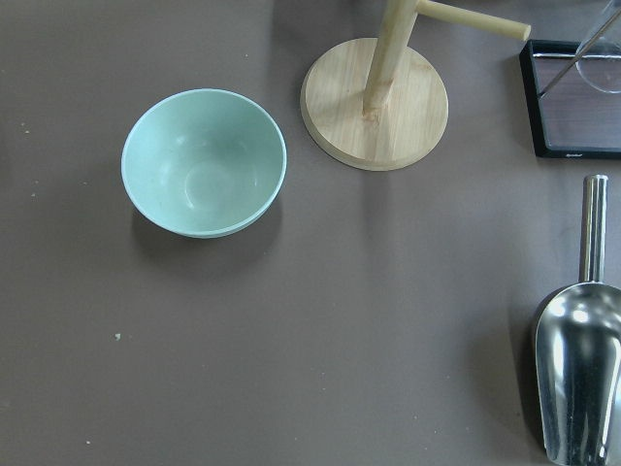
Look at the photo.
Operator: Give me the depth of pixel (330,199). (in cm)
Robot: 42.2
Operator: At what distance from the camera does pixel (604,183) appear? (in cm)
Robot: 37.9
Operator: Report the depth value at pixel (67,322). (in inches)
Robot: 14.8
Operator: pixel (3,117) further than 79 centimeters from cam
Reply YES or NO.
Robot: NO
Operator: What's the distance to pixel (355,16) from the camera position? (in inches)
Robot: 19.4
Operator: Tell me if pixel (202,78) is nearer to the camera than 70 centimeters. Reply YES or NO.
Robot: YES
